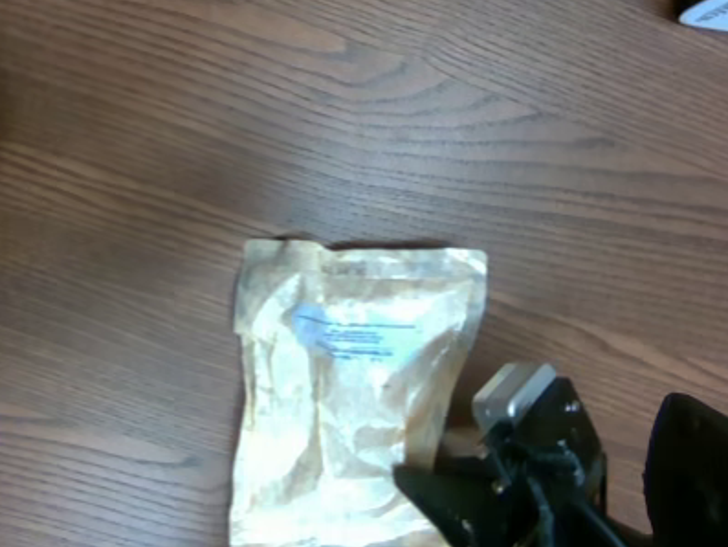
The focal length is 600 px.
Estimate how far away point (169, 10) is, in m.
0.355
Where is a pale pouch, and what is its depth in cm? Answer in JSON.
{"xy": [358, 320], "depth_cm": 35.9}
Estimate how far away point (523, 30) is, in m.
0.374
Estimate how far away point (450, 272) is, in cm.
37.8
